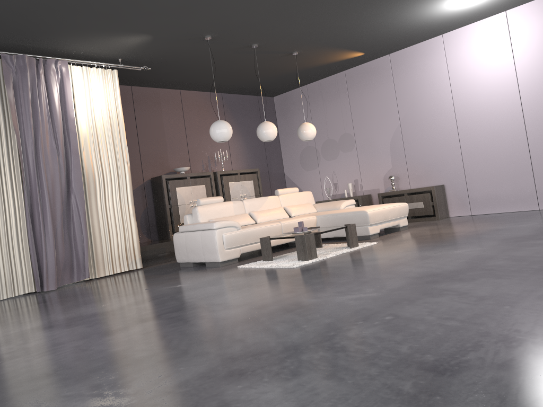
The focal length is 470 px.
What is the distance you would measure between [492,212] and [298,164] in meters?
4.13

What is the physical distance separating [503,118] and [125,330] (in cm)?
638

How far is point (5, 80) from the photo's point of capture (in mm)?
5507

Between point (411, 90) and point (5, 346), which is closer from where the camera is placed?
point (5, 346)

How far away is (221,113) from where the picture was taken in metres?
9.45

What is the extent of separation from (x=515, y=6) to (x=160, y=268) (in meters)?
6.30

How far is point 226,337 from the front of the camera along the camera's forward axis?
2466 mm

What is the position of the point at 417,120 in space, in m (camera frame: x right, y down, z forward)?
(2.52, -1.04, 8.14)

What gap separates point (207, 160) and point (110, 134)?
276 cm

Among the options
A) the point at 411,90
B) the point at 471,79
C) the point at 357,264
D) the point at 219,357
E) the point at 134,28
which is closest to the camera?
the point at 219,357

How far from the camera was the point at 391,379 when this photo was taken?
164 centimetres

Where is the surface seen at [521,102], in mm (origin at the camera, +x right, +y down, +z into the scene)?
(3695, -1158, 6942)

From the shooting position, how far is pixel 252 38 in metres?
6.65

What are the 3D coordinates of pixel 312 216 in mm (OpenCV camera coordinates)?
(579, 516, 6701)

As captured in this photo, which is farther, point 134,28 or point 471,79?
point 471,79

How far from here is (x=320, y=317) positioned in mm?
2605

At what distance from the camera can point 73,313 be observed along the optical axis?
3.80m

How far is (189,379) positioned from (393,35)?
22.0 feet

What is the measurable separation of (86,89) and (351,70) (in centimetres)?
493

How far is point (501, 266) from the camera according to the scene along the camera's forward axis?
3261 millimetres

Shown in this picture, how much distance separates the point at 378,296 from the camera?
114 inches

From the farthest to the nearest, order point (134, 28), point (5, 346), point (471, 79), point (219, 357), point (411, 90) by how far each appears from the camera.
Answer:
point (411, 90) → point (471, 79) → point (134, 28) → point (5, 346) → point (219, 357)

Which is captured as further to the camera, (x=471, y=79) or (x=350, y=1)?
(x=471, y=79)
